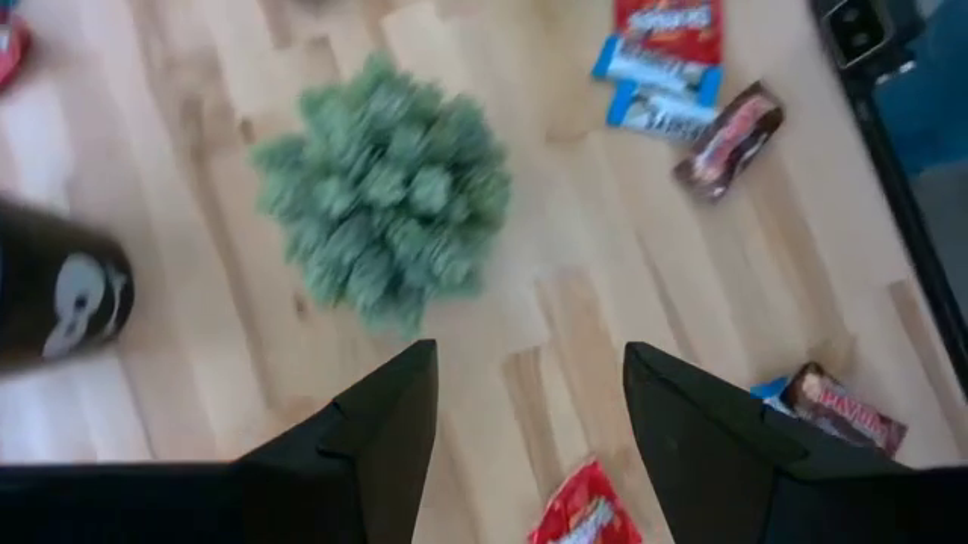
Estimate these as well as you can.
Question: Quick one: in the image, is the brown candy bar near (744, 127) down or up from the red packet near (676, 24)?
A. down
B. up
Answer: A. down

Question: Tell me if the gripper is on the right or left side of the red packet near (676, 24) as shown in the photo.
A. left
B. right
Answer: A. left

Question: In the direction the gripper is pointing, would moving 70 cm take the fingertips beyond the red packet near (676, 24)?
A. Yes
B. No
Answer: A. Yes

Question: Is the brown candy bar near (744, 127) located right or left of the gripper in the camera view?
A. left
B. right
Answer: B. right

